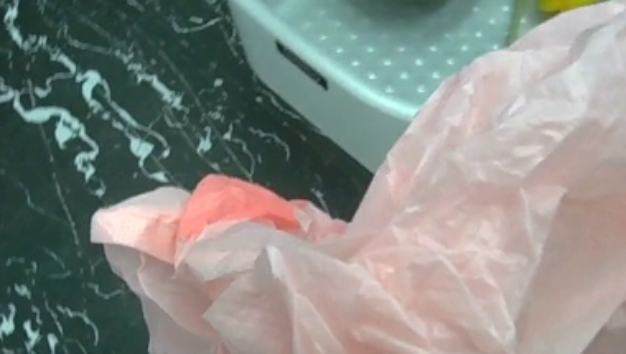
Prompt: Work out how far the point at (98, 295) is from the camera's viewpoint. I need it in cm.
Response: 49.5 cm

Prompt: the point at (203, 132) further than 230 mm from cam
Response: yes

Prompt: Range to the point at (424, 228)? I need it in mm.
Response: 104 mm

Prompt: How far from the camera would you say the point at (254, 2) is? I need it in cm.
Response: 42.7 cm

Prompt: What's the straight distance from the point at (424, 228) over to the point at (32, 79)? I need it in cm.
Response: 53.8 cm

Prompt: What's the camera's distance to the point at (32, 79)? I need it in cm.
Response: 57.9 cm

